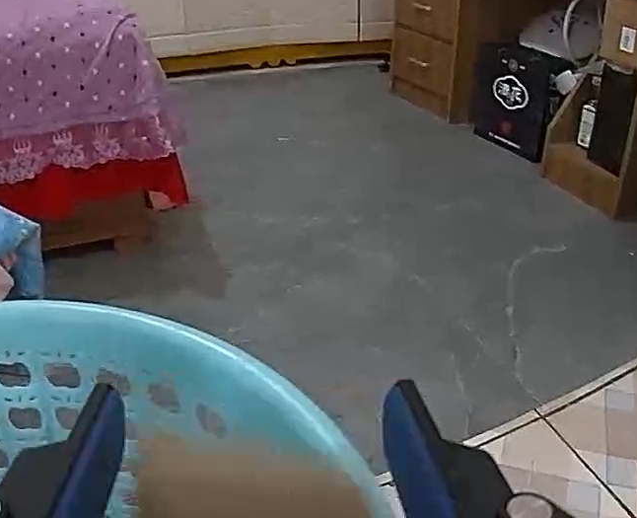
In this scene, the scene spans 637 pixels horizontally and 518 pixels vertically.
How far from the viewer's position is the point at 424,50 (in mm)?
1984

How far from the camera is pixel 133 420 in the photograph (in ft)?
0.777

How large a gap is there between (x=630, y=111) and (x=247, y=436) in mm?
1402

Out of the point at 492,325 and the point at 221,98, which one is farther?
the point at 221,98

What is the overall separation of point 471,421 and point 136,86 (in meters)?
0.760

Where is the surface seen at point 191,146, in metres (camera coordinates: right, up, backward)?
(-0.366, 0.328, -1.724)

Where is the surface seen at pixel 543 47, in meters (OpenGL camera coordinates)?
(0.705, 0.633, -1.699)

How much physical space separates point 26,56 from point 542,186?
128.7cm

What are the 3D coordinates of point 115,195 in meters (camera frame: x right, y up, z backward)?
(-0.377, 0.117, -1.089)

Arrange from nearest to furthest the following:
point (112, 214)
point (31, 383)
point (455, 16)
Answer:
point (31, 383) < point (112, 214) < point (455, 16)

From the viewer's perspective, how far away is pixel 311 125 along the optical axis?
188.9 cm

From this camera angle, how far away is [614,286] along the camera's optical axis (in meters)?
1.147

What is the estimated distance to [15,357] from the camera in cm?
22.6

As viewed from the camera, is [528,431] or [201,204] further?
[201,204]

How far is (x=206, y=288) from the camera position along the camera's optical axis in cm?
111.7

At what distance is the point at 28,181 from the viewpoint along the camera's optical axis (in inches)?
38.55

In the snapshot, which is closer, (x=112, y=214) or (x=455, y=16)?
(x=112, y=214)

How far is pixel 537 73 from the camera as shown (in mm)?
1632

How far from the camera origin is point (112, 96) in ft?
3.163

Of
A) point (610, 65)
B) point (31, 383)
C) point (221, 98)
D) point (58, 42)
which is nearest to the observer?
point (31, 383)

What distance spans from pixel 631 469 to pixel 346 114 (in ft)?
4.951

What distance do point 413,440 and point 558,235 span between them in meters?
1.337

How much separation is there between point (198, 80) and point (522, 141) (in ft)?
4.244
